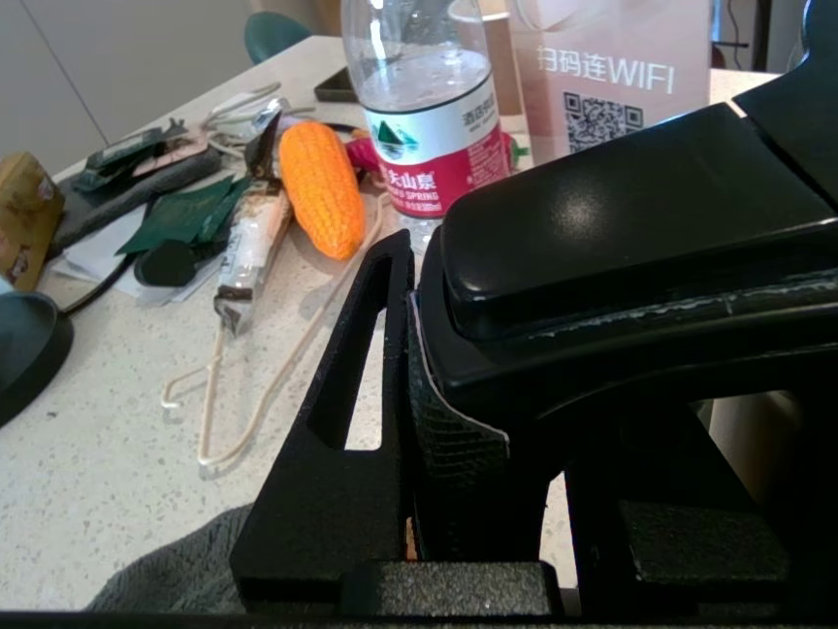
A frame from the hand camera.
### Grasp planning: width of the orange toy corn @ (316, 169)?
Roughly 44 mm.

